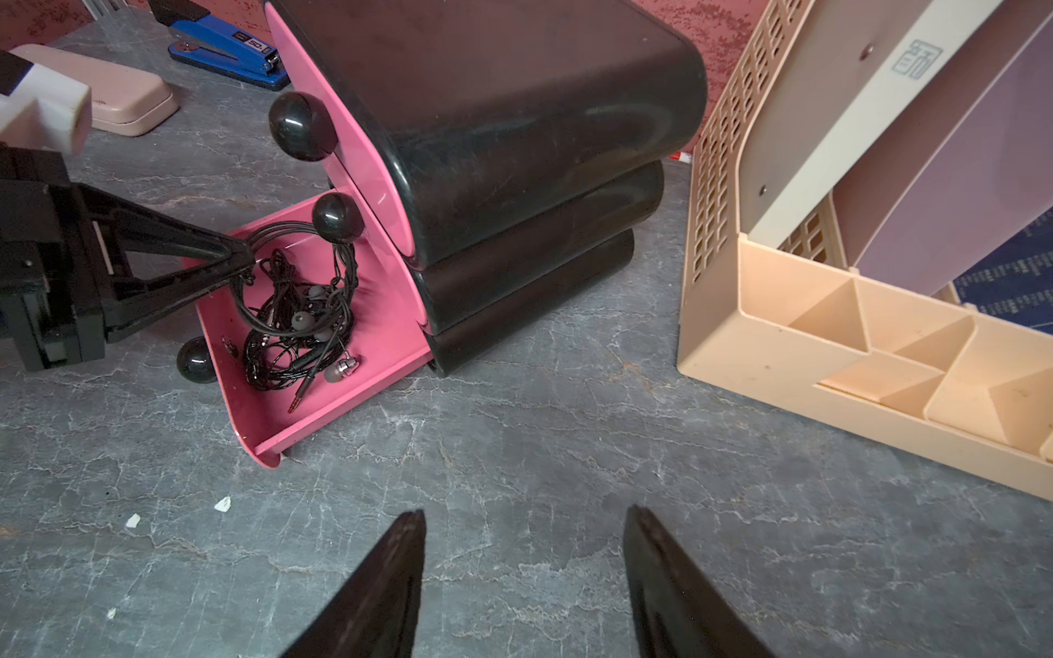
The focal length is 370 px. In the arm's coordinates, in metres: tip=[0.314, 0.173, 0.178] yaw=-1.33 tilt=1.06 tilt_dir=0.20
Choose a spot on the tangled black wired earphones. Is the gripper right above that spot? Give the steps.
Tangled black wired earphones: pixel (295, 325)
Going straight down, the gripper lands at: (501, 567)
Gap right in the picture ~ -0.154 m
Gap up in the picture ~ 0.135 m
Picture right, in the arm's axes = (cos(yaw), sin(yaw)) = (cos(-1.33), sin(-1.33)) = (0.238, -0.971)
Picture up, in the arm's axes = (-sin(yaw), cos(yaw)) = (0.971, 0.238)
Move = gap right * picture right + gap up * picture up = -0.154 * (0.238, -0.971) + 0.135 * (0.971, 0.238) = (0.094, 0.182) m
Goal = tip + move = (0.314, 0.173) + (0.094, 0.182) = (0.408, 0.355) m
Distance to move = sqrt(0.094**2 + 0.182**2) = 0.205 m
Lined up (within 0.02 m)? 0.205 >= 0.02, so no
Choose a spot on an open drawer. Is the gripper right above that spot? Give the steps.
Open drawer: pixel (342, 409)
Going straight down, the gripper lands at: (501, 567)
Gap right in the picture ~ -0.108 m
Gap up in the picture ~ 0.079 m
Picture right, in the arm's axes = (cos(yaw), sin(yaw)) = (cos(-1.33), sin(-1.33)) = (0.238, -0.971)
Picture up, in the arm's axes = (-sin(yaw), cos(yaw)) = (0.971, 0.238)
Move = gap right * picture right + gap up * picture up = -0.108 * (0.238, -0.971) + 0.079 * (0.971, 0.238) = (0.051, 0.124) m
Goal = tip + move = (0.314, 0.173) + (0.051, 0.124) = (0.365, 0.297) m
Distance to move = sqrt(0.051**2 + 0.124**2) = 0.134 m
Lined up (within 0.02 m)? 0.134 >= 0.02, so no
